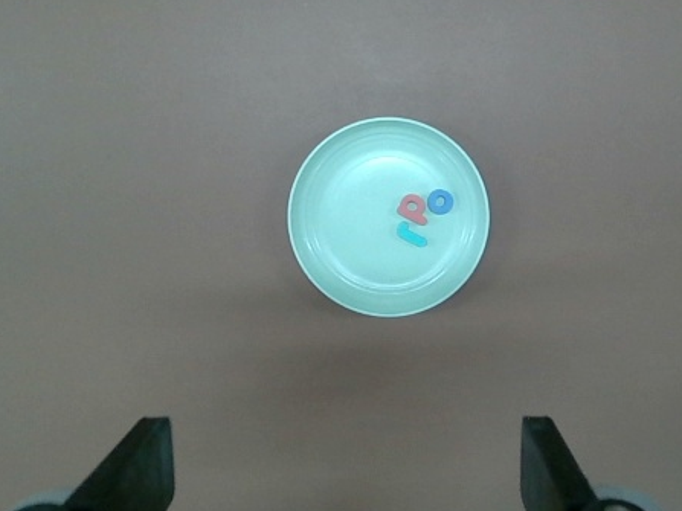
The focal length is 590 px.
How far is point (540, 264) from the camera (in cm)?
61.2
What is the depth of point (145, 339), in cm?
61.7
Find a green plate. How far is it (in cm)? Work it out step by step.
Position in the image: (386, 261)
Opposite edges: (293, 248), (483, 185)
Span in pixels = √((483 - 293)² + (248 - 185)²) = 200 px
Physical span ≈ 19.7 cm
Depth = focal length × physical span / span in pixels = 590 × 19.7 / 200 = 58.1 cm
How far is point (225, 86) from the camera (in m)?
0.593
